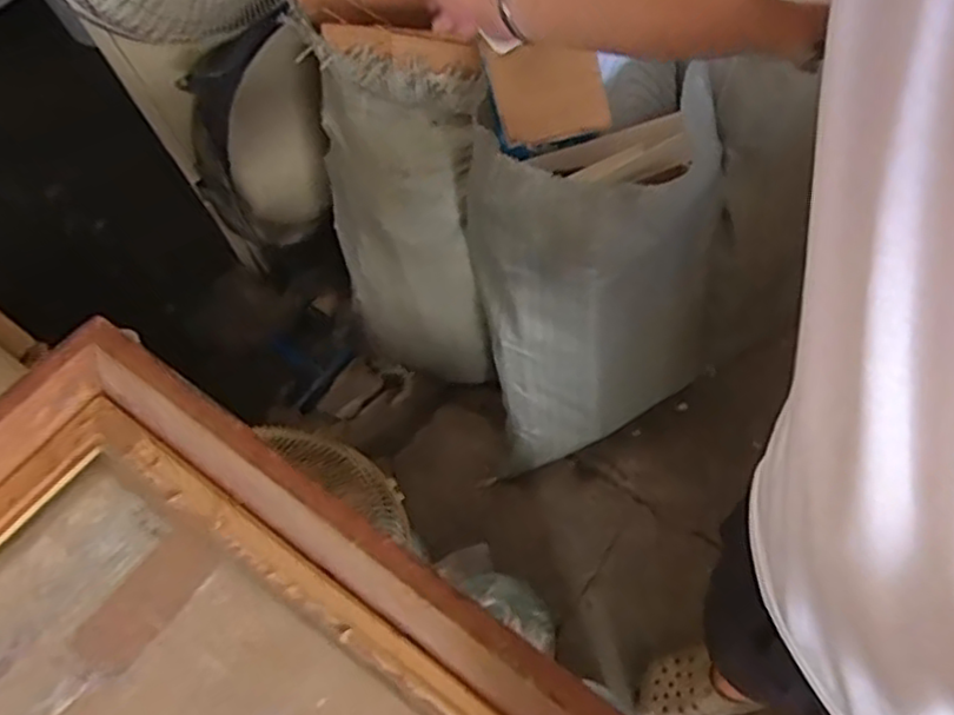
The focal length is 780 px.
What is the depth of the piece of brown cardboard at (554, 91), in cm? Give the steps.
Edge pixels: (491, 96), (606, 96)
Physical size ≈ 13.6 cm
Apparent size = 606 − 491 = 115 px
Depth = focal length × physical size / apparent size = 780 × 13.6 / 115 = 92.2 cm
